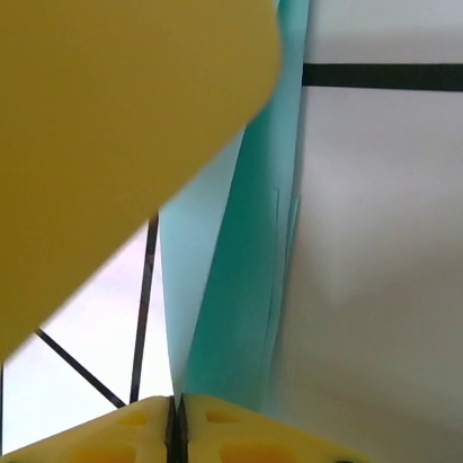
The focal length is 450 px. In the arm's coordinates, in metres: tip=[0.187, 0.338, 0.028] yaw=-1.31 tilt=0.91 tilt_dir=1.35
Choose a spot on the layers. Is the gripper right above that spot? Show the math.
Layers: pixel (241, 272)
Going straight down, the gripper lands at: (230, 395)
Gap right in the image ≈ 0.005 m
Gap up in the image ≈ 0.029 m
Image right, in the arm's axes = (cos(yaw), sin(yaw)) = (cos(-1.31), sin(-1.31)) = (0.258, -0.966)
Image up, in the arm's axes = (-sin(yaw), cos(yaw)) = (0.966, 0.258)
Move = gap right · image right + gap up · image up = 0.005 · (0.258, -0.966) + 0.029 · (0.966, 0.258) = (0.029, 0.003) m
New position = tip + move = (0.187, 0.338) + (0.029, 0.003) = (0.216, 0.341) m
Length of the move = √(0.029² + 0.003²) = 0.029 m
Lined up (within 0.02 m)? 0.029 ≥ 0.02, so no
